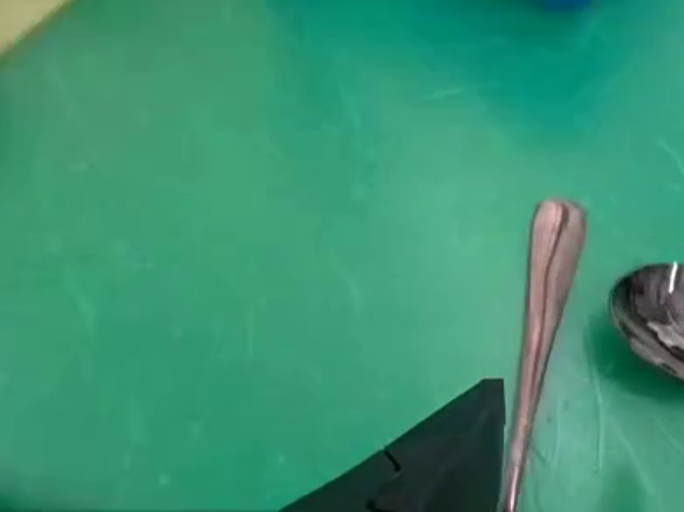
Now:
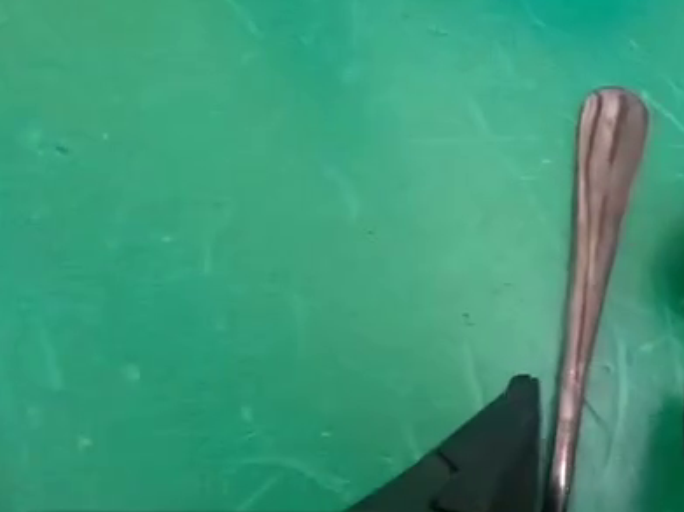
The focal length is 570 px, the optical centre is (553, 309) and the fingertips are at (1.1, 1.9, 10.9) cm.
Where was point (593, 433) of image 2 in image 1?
[536, 469]
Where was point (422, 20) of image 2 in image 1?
[413, 146]
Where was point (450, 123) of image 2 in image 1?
[433, 229]
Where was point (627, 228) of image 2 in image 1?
[568, 309]
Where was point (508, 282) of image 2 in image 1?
[472, 356]
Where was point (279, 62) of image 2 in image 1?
[305, 183]
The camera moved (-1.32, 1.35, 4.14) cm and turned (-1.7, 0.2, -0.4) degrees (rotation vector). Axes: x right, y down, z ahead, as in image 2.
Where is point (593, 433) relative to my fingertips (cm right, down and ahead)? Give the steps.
Match in image 1: (536, 469)
Lens distortion: small
With the camera's turn undone = (536, 469) rotated by (1.7, -0.2, 0.4) degrees = (533, 451)
Disparity in x = 533 - 593 = -60 px
Pixels from centre = 533 - 553 = -20 px
Depth = (focal length · move right - pixels from centre · move ahead) / disparity = (570 · (-1.32) - (-20) · 4.14) / (-60) = (-752.4 - (-82.8)) / (-60) = -669.6 / (-60) = 11.2 cm
Right of the camera = (x - centre x) · depth / focal length = (593 - 553) · 11.2 / 570 = 0.8 cm
Down from the camera = (y - centre y) · depth / focal length = (433 - 309) · 11.2 / 570 = 2.4 cm
From the fingertips = (right, down, depth) - fingertips = (0.8, 2.4, 11.2) - (1.1, 1.9, 10.9) = (-0.3, 0.5, 0.3) cm
Between the fingers? yes
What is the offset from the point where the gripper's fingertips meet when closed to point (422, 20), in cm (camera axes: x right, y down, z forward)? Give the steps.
Match in image 1: (413, 146)
Lens distortion: small
With the camera's turn undone = (413, 146) rotated by (1.7, -0.2, 0.4) degrees = (411, 126)
Disparity in y = 126 - 20 = 106 px
Pixels from centre = 126 - 309 = -183 px
Depth = (focal length · move down - pixels from centre · move ahead) / disparity = (570 · 1.35 - (-183) · 4.14) / 106 = (769.5 - (-757.62)) / 106 = 1527.12 / 106 = 14.4 cm
Right of the camera = (x - centre x) · depth / focal length = (422 - 553) · 14.4 / 570 = -3.3 cm
Down from the camera = (y - centre y) · depth / focal length = (20 - 309) · 14.4 / 570 = -7.3 cm
From the fingertips = (right, down, depth) - fingertips = (-3.3, -7.3, 14.4) - (1.1, 1.9, 10.9) = (-4.4, -9.2, 3.5) cm
Between the fingers? no
